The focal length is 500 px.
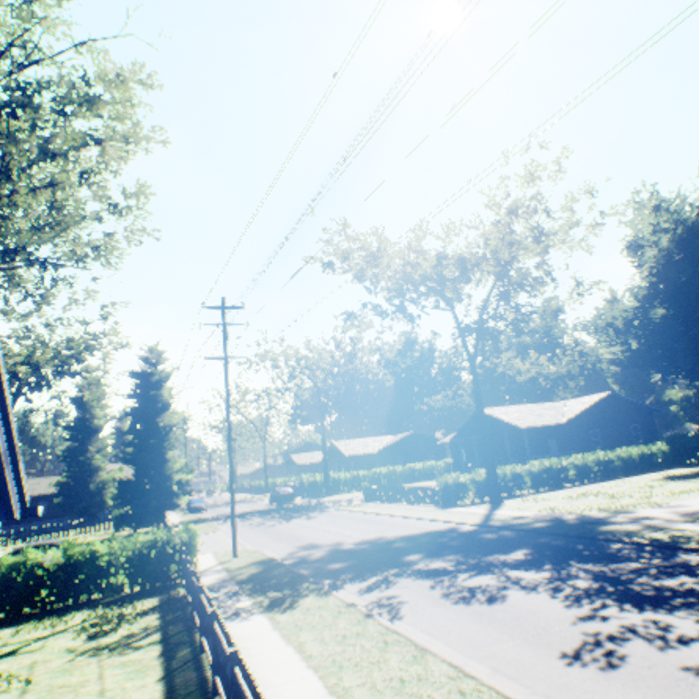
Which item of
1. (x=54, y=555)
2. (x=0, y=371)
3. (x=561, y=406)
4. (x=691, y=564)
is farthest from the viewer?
(x=561, y=406)

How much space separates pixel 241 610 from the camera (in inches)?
539

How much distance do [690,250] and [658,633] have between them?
45645 mm

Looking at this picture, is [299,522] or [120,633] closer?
[120,633]

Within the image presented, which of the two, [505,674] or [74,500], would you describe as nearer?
[505,674]

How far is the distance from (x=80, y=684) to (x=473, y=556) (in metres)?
11.2

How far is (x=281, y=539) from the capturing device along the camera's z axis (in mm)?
27147

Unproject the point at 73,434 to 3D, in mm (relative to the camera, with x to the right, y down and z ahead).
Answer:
(-36187, 10822, 68689)

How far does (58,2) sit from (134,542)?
22.1m

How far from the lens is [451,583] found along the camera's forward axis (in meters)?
13.8

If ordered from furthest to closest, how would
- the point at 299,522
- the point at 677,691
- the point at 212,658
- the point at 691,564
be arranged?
the point at 299,522
the point at 691,564
the point at 212,658
the point at 677,691

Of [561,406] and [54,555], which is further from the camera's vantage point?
[561,406]

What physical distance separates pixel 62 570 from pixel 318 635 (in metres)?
11.6

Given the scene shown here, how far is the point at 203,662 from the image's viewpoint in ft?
34.6

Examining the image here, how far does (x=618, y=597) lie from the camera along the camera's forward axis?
10746 millimetres

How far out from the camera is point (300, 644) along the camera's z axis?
1038 centimetres

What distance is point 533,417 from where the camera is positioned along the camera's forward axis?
4395cm

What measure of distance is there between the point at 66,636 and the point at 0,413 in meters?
11.1

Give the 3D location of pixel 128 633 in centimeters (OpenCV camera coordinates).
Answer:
(-551, 705, 1338)

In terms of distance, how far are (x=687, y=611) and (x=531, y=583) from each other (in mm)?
3821

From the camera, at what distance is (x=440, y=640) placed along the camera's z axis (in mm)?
9879

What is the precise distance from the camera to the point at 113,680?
10.2m

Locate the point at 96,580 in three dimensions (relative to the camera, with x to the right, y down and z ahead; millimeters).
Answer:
(-8452, 7673, 17878)
